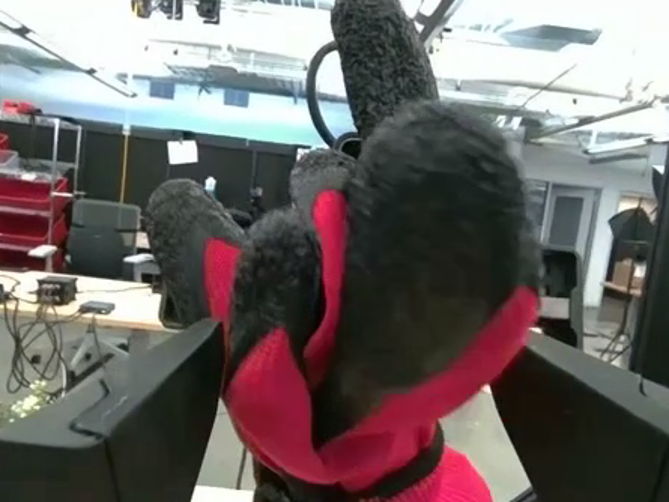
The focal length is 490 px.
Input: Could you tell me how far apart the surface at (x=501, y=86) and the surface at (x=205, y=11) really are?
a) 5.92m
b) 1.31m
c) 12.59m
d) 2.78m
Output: d) 2.78m
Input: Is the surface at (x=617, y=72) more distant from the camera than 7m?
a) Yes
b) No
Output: b) No
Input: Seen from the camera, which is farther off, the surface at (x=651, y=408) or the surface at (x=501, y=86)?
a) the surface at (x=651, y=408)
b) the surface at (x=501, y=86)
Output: b) the surface at (x=501, y=86)
